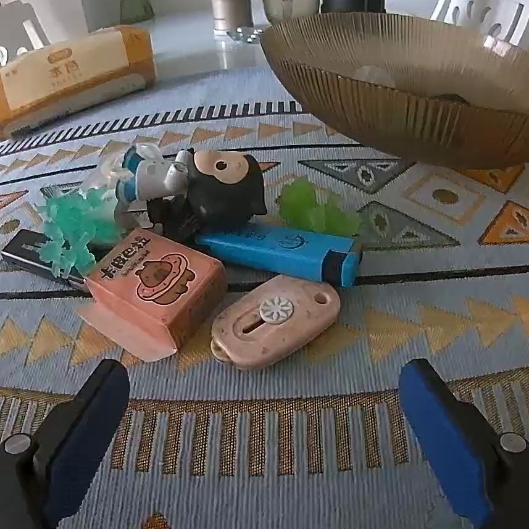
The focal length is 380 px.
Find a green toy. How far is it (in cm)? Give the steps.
Pixel: (313, 209)
Opposite edges: (278, 196), (361, 220)
Span in pixels = √((361 - 278)² + (220 - 196)²) = 86 px
True span ≈ 4.4 cm
Distance = focal length · true span / span in pixels = 380 · 4.4 / 86 = 19.4 cm
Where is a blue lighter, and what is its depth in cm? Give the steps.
Pixel: (282, 252)
Opposite edges: (199, 234), (359, 264)
Span in pixels = √((359 - 199)² + (264 - 234)²) = 163 px
True span ≈ 7.5 cm
Distance = focal length · true span / span in pixels = 380 · 7.5 / 163 = 17.5 cm
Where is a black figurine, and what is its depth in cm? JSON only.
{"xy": [220, 187], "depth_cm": 16.1}
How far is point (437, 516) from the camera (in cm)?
9.8
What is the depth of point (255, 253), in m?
0.169
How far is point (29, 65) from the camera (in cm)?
29.8
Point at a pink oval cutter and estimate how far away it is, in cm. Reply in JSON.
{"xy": [276, 320], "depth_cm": 14.8}
